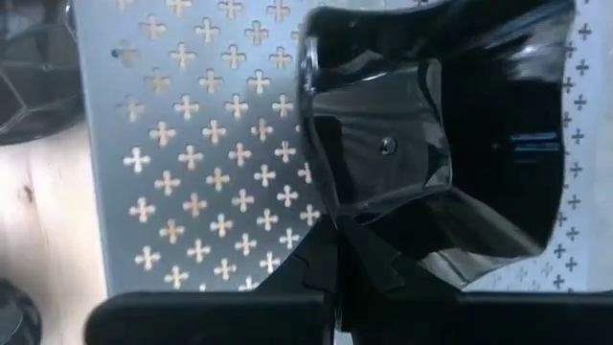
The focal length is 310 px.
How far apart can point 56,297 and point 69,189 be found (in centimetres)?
7.4

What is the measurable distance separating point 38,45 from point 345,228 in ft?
0.706

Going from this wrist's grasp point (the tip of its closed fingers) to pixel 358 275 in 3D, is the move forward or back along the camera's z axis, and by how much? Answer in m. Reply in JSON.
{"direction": "back", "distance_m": 0.034}

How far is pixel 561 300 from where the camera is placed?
1.37 inches

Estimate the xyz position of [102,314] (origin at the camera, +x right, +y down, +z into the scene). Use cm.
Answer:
(-2.4, 1.6, 3.5)

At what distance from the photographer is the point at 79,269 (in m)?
0.209

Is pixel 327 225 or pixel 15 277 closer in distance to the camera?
pixel 327 225

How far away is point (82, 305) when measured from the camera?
0.695 ft

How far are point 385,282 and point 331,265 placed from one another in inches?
0.50

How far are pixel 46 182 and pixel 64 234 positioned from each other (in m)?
0.036

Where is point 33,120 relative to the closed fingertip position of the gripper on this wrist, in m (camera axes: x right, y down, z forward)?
(-0.173, -0.051, 0.072)

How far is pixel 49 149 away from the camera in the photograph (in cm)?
19.9

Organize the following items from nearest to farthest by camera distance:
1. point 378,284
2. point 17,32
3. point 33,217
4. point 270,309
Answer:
point 270,309 → point 378,284 → point 17,32 → point 33,217

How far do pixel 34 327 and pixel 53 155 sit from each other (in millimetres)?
114

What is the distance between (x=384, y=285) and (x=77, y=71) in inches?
8.62

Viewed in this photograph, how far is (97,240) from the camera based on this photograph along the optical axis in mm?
211

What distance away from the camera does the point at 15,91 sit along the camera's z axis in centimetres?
18.0

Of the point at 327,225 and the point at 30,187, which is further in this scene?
the point at 30,187

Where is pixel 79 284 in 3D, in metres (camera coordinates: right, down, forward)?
(-0.157, 0.074, 0.210)

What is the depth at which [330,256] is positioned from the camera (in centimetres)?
7.4

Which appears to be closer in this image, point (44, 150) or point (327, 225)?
point (327, 225)

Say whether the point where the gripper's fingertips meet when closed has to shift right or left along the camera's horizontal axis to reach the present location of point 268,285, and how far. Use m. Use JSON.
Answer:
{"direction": "left", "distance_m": 0.018}

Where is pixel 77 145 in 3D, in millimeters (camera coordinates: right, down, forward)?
(-153, -20, 203)

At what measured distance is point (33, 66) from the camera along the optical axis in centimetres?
18.3

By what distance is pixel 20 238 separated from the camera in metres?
0.199

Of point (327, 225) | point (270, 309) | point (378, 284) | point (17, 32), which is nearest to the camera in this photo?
point (270, 309)

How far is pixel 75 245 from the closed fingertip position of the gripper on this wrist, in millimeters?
197
